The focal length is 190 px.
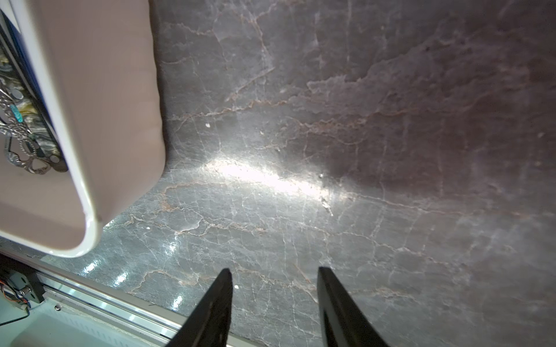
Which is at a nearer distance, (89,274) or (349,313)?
(349,313)

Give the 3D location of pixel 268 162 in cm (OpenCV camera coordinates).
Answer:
(-0.5, -0.6, 13.3)

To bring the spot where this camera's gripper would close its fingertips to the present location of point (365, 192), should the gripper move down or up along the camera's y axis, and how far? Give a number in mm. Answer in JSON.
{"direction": "up", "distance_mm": 38}

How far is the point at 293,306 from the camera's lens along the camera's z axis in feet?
0.60

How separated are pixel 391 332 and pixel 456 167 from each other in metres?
0.14

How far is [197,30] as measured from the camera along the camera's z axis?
0.11 metres

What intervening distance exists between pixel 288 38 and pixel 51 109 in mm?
104

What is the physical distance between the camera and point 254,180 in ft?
0.46

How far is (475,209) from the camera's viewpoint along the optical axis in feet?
0.37

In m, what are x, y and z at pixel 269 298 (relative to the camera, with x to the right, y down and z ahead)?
(-0.005, 0.113, 0.186)

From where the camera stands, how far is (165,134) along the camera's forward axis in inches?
5.71

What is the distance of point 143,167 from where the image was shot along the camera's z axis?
121 mm

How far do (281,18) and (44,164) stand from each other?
21.9 cm

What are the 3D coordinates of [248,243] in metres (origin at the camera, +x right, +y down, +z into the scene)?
(-0.022, 0.057, 0.166)

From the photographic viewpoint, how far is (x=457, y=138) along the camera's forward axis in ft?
0.33

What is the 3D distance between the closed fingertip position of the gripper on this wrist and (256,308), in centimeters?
13.0

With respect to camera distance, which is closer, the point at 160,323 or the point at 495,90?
the point at 495,90

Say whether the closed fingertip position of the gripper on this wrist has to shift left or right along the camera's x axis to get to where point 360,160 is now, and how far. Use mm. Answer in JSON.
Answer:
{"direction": "right", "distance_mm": 51}

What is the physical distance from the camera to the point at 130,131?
0.352 feet

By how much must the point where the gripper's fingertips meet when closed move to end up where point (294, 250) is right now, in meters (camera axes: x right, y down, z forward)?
(0.015, 0.008, 0.061)

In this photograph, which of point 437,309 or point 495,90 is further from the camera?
point 437,309

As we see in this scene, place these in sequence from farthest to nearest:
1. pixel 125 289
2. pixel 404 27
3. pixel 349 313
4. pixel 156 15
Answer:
pixel 125 289, pixel 156 15, pixel 404 27, pixel 349 313

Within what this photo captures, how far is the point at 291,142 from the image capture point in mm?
124

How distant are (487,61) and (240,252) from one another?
19.0 centimetres

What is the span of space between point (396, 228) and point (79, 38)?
0.605 ft

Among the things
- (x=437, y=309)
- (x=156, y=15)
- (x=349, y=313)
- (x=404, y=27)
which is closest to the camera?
(x=349, y=313)

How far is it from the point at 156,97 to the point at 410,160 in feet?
0.52
